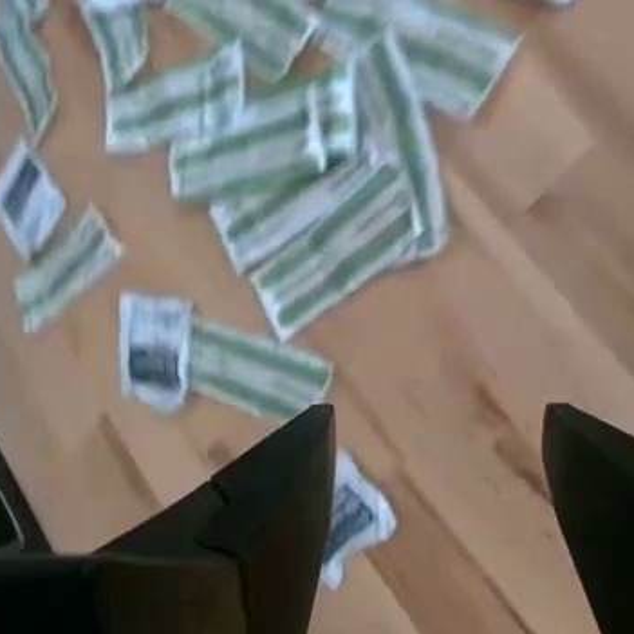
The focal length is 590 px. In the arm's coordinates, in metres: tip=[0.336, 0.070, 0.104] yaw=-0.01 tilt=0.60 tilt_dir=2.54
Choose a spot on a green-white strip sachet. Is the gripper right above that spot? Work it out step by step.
Green-white strip sachet: pixel (250, 371)
Spot straight below the gripper: (578, 368)
Offset right in the image ≈ -0.143 m
Offset up in the image ≈ -0.009 m
Image right, in the arm's axes = (cos(yaw), sin(yaw)) = (cos(-0.01), sin(-0.01)) = (1.000, -0.010)
Image up, in the arm's axes = (-sin(yaw), cos(yaw)) = (0.010, 1.000)
Move = offset right * image right + offset up * image up = -0.143 * (1.000, -0.010) + (-0.009) * (0.010, 1.000) = (-0.143, -0.008) m
Target = tip + move = (0.336, 0.070) + (-0.143, -0.008) = (0.193, 0.062) m
Distance to move = sqrt((-0.143)^2 + (-0.008)^2) = 0.143 m
Lined up (within 0.02 m)? 0.143 >= 0.02, so no
